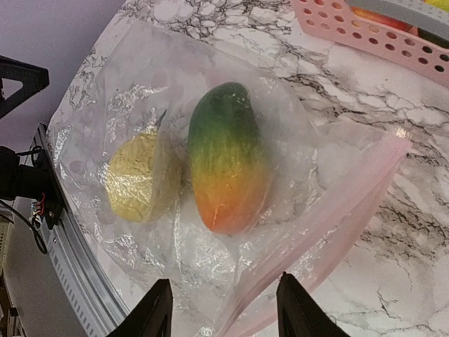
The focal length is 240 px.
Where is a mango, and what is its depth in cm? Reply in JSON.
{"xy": [228, 154], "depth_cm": 16.1}
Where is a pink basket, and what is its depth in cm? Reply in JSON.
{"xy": [326, 19], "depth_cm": 16.1}
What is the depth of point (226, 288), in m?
0.19
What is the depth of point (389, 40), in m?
0.14
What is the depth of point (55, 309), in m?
0.33
